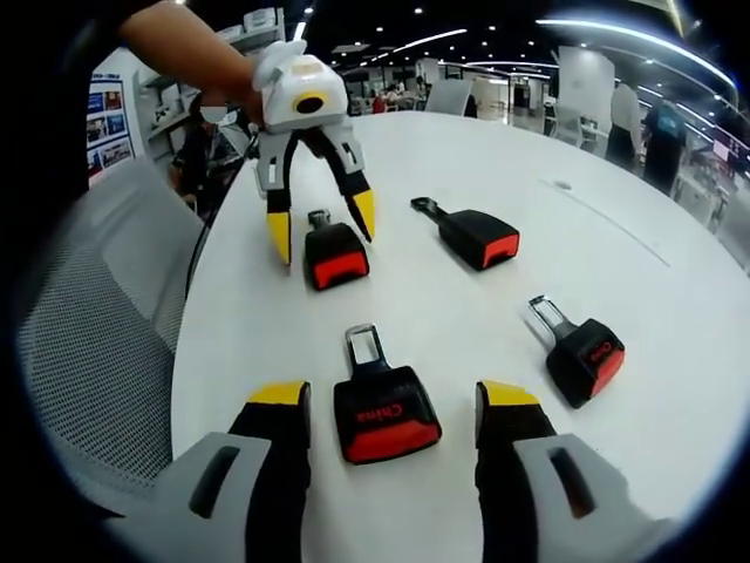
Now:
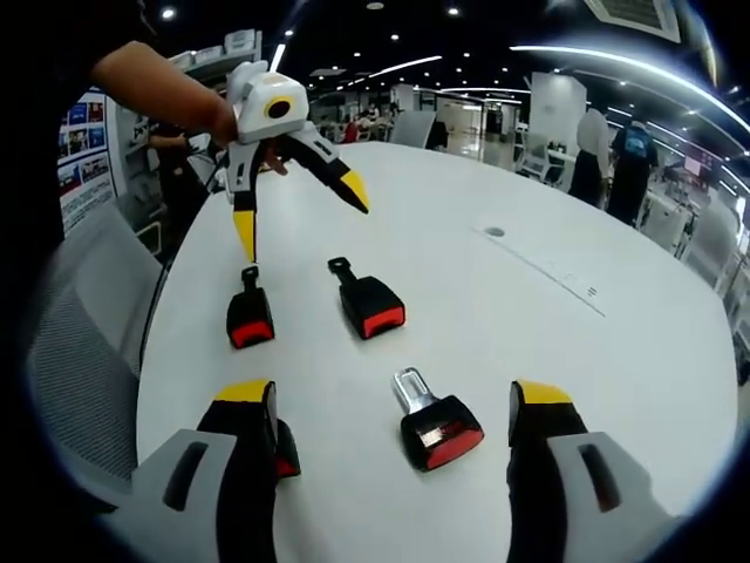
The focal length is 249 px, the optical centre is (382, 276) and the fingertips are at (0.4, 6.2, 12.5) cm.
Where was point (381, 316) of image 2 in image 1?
[497, 244]
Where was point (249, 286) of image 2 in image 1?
[320, 227]
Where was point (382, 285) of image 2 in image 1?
[487, 216]
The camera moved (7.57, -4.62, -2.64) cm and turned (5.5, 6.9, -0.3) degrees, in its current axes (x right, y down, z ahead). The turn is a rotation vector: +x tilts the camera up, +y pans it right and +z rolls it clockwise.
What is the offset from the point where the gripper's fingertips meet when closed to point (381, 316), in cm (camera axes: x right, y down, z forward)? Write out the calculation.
Same point in image 1: (497, 244)
Lens distortion: too large to triangulate
Depth ~ 23.5 cm
Right of the camera = (x - centre x) * depth / focal length = (381 - 382) * 23.5 / 249 = -0.1 cm
Down from the camera = (y - centre y) * depth / focal length = (316 - 276) * 23.5 / 249 = 3.8 cm
From the fingertips = (right, down, depth) - fingertips = (-0.1, 3.8, 23.5) - (0.4, 6.2, 12.5) = (-0.5, -2.4, 11.0) cm
Would closing now pinch that exact spot? no
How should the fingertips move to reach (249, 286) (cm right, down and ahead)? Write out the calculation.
Same point in image 1: (320, 227)
Lens distortion: too large to triangulate
Depth ~ 30.4 cm
Right of the camera ~ -18.1 cm
Down from the camera ~ 1.4 cm
From the fingertips = (right, down, depth) - fingertips = (-18.1, 1.4, 30.4) - (0.4, 6.2, 12.5) = (-18.5, -4.8, 17.9) cm
Would closing now pinch that exact spot? no
